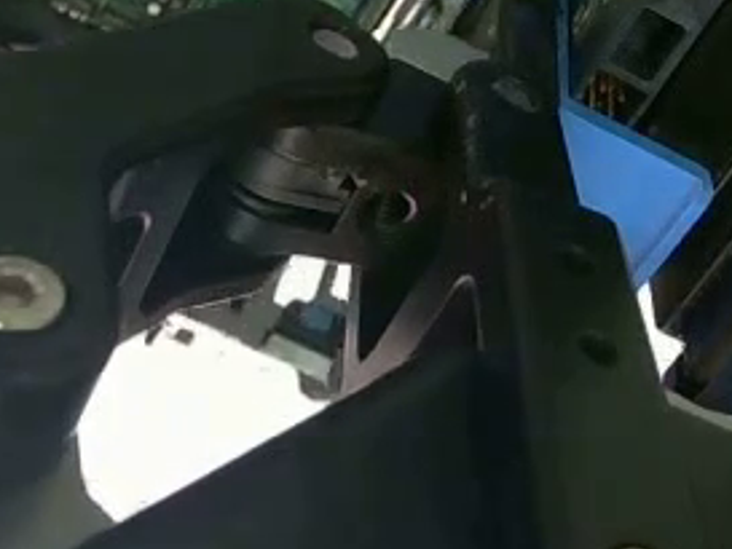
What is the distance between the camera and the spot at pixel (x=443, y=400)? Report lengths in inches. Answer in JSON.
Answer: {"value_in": 3.2}
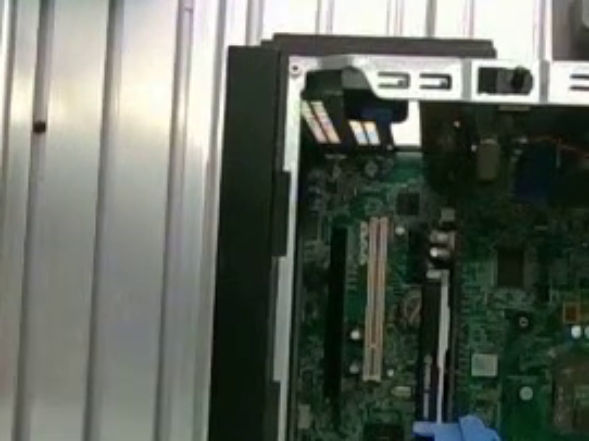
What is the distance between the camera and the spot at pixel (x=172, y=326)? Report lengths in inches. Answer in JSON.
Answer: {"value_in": 19.6}
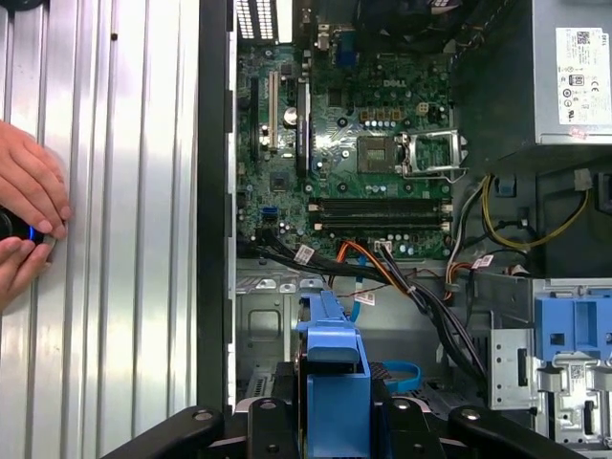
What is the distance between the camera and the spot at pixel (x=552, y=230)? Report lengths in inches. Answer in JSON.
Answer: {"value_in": 16.5}
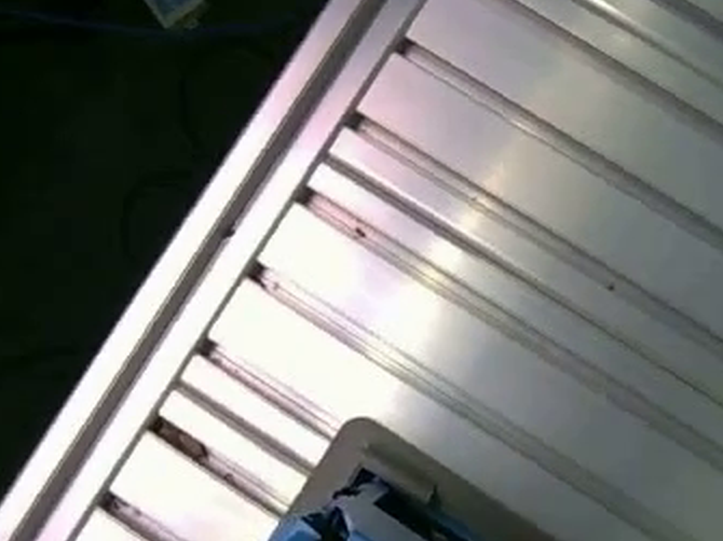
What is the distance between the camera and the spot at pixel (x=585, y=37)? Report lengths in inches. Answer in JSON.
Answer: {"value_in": 15.2}
